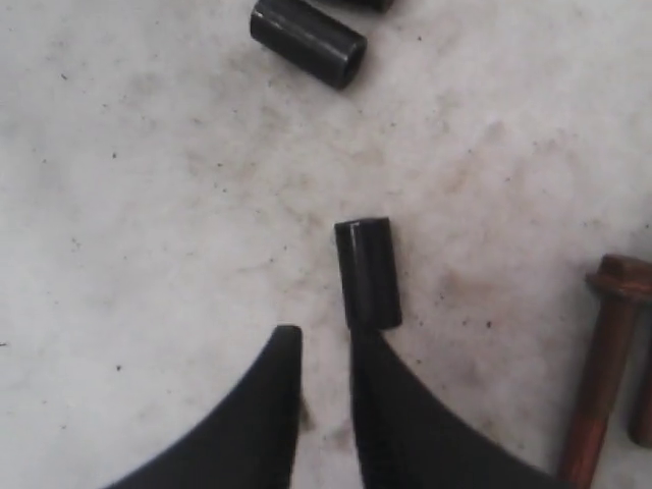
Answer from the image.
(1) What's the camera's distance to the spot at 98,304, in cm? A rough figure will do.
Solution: 18 cm
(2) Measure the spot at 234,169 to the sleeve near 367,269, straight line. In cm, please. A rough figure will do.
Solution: 6 cm
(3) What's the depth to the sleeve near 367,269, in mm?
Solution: 152 mm
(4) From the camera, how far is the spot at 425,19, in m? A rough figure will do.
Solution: 0.16 m
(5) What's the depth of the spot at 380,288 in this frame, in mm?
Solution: 152 mm
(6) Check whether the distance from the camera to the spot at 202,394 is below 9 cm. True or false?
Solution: false
